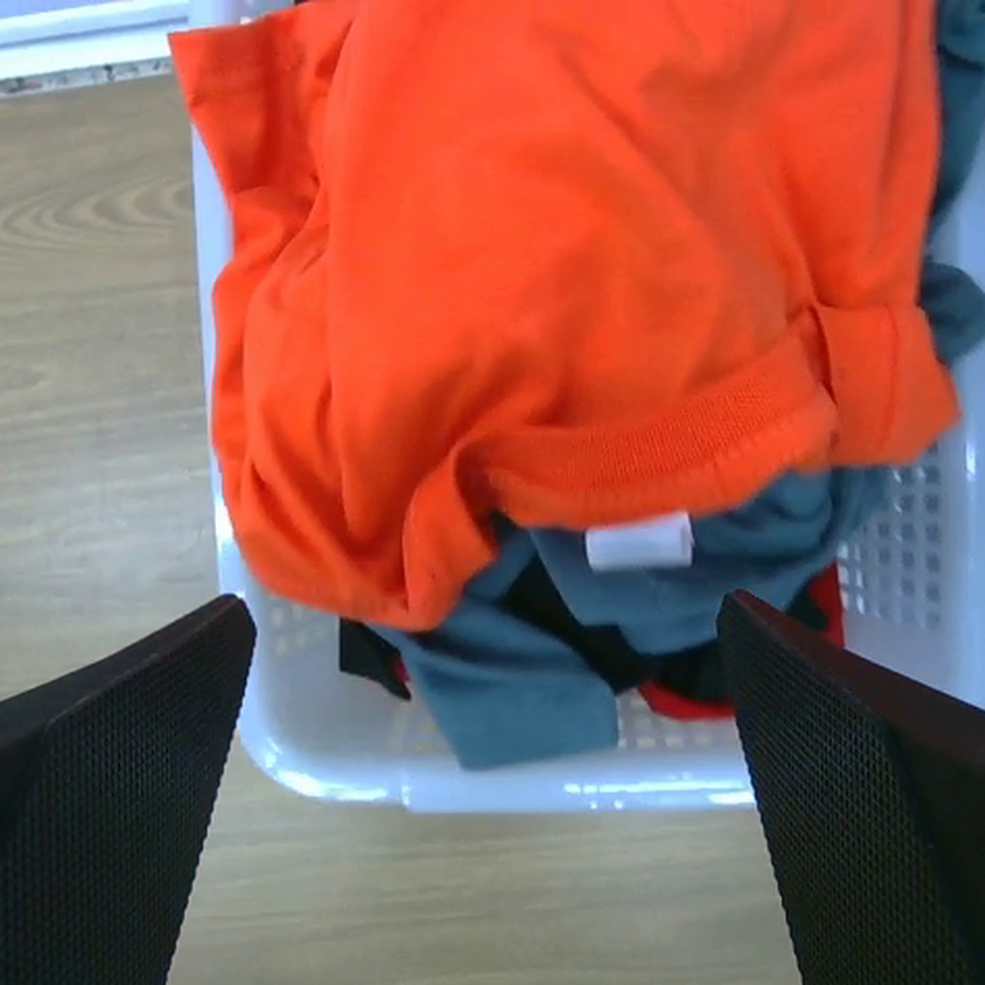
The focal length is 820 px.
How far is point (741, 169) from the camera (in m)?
0.223
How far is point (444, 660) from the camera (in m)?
0.270
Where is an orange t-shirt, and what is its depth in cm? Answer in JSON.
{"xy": [573, 268], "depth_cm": 20.9}
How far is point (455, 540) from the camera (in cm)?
23.4
